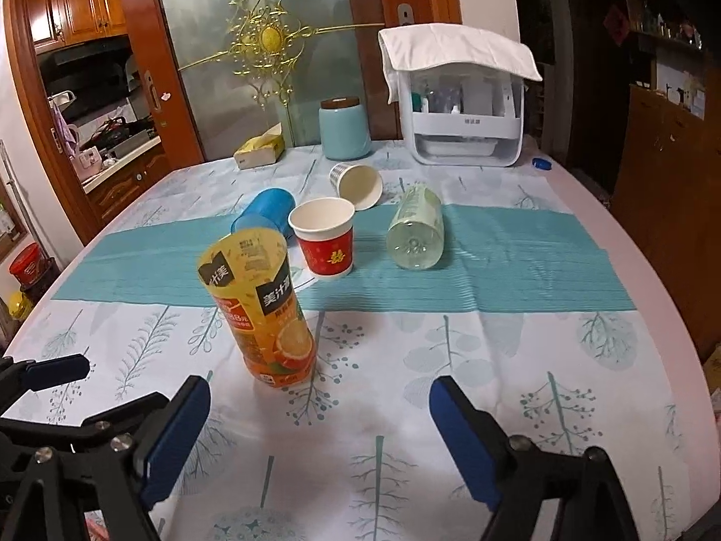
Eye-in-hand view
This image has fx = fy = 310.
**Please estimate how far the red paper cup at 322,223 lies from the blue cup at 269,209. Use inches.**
3.9 in

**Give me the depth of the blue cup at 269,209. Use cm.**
38.5 cm

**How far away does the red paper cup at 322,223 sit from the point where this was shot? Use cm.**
32.1 cm

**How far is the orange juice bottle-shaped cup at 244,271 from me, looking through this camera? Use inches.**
9.1 in

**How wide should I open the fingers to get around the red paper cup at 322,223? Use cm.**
5.8 cm

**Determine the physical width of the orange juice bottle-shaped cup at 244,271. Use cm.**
5.0 cm

